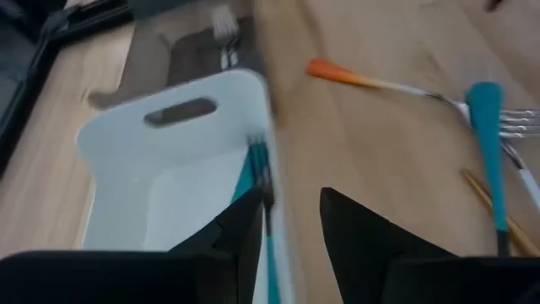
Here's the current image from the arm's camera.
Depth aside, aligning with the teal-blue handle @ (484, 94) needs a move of 5.8 inches right and 1.2 inches up.
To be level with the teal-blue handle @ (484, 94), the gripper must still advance 4.3 inches.
